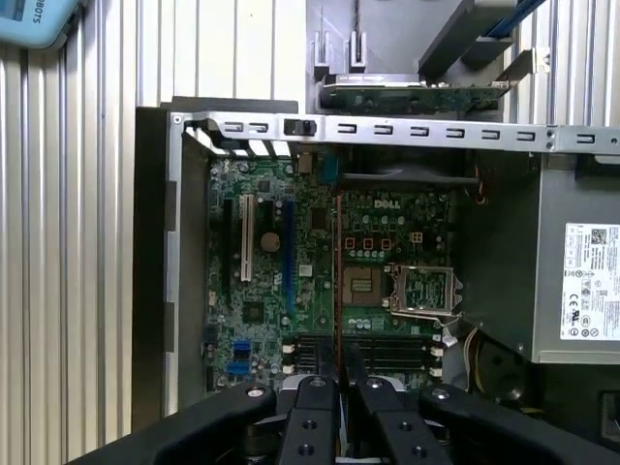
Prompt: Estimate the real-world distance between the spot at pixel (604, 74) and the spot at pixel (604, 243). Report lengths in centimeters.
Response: The distance is about 26.3cm.

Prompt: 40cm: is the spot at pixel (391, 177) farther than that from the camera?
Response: No.

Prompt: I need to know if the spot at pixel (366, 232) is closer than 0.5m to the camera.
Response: Yes.

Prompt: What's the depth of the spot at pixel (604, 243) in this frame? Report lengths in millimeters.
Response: Estimated at 252mm.

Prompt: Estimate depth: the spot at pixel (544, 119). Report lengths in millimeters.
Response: That's 405mm.

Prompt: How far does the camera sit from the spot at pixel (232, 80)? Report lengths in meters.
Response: That's 0.397m.

